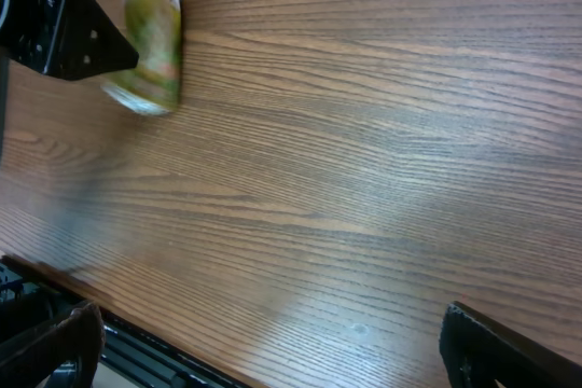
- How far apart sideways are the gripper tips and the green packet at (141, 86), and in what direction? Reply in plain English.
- About 13.5 centimeters to the left, I think.
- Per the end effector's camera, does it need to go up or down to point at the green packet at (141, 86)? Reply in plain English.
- The gripper should go up.
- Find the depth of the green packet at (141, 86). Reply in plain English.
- Roughly 36.3 centimeters from the viewpoint.
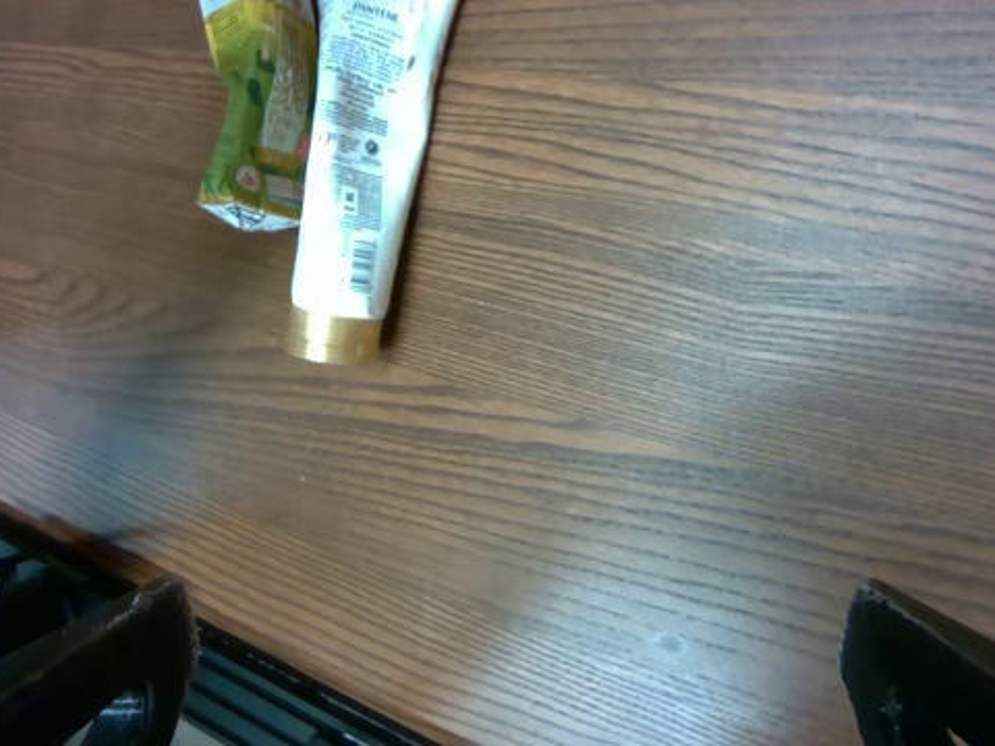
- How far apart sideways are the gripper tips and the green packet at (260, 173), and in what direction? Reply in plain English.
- About 13.8 centimeters to the left, I think.
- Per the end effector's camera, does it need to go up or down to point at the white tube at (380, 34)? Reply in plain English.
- The gripper should go up.
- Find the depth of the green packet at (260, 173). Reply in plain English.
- Roughly 35.9 centimeters from the viewpoint.
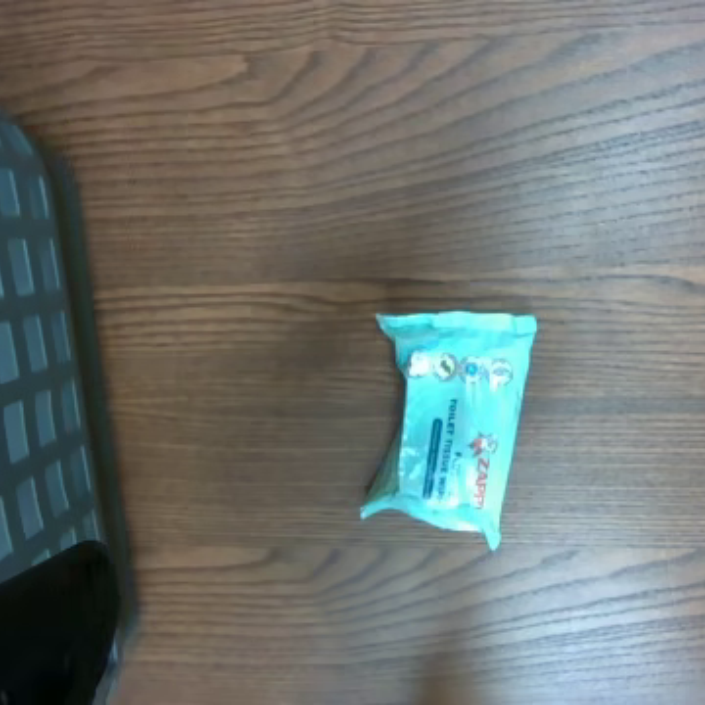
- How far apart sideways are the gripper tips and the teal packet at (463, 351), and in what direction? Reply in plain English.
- About 1.1 centimeters to the right, I think.
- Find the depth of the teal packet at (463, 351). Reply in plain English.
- Roughly 34.3 centimeters from the viewpoint.
